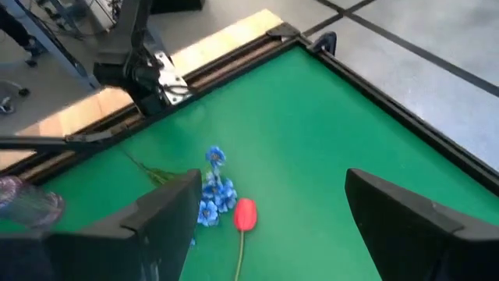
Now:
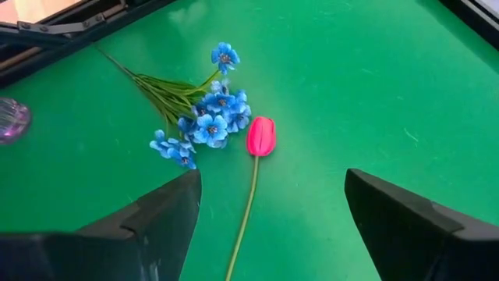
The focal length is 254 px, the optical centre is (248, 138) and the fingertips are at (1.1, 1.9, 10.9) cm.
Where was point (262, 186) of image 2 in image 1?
[248, 255]
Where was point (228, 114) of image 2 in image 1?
[219, 198]
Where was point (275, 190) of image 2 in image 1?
[258, 258]
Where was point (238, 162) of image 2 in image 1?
[227, 237]
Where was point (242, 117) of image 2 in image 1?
[230, 199]
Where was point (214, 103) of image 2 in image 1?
[208, 190]
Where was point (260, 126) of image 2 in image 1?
[244, 205]
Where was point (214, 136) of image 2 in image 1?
[207, 217]
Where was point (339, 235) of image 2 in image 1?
out of view
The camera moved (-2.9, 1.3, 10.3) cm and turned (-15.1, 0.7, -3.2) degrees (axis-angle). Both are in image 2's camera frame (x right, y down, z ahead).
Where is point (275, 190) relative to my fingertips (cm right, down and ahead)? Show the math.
Same point in image 1: (258, 258)
Lens distortion: small
Corrected for the turn = (258, 258) rotated by (15.1, -0.7, 3.2) degrees = (250, 184)
Disparity in x = 250 - 275 = -25 px
Pixels from centre = 250 - 248 = 2 px
Depth = (focal length * move right - pixels from centre * move ahead) / disparity = (254 * (-2.9) - 2 * 10.3) / (-25) = (-736.6 - 20.6) / (-25) = -757.2 / (-25) = 30.3 cm
Right of the camera = (x - centre x) * depth / focal length = (275 - 248) * 30.3 / 254 = 3.2 cm
Down from the camera = (y - centre y) * depth / focal length = (190 - 138) * 30.3 / 254 = 6.2 cm
From the fingertips = (right, down, depth) - fingertips = (3.2, 6.2, 30.3) - (1.1, 1.9, 10.9) = (2.1, 4.3, 19.4) cm
Is that point where the fingertips would close? no
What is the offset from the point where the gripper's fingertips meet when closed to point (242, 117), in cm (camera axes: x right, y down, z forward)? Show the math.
Same point in image 1: (230, 199)
Lens distortion: small
Corrected for the turn = (230, 199) rotated by (15.1, -0.7, 3.2) degrees = (226, 130)
Disparity in x = 226 - 242 = -16 px
Pixels from centre = 226 - 248 = -22 px
Depth = (focal length * move right - pixels from centre * move ahead) / disparity = (254 * (-2.9) - (-22) * 10.3) / (-16) = (-736.6 - (-226.6)) / (-16) = -510 / (-16) = 31.9 cm
Right of the camera = (x - centre x) * depth / focal length = (242 - 248) * 31.9 / 254 = -0.8 cm
Down from the camera = (y - centre y) * depth / focal length = (117 - 138) * 31.9 / 254 = -2.6 cm
From the fingertips = (right, down, depth) - fingertips = (-0.8, -2.6, 31.9) - (1.1, 1.9, 10.9) = (-1.9, -4.5, 21.0) cm
Is that point where the fingertips would close? no
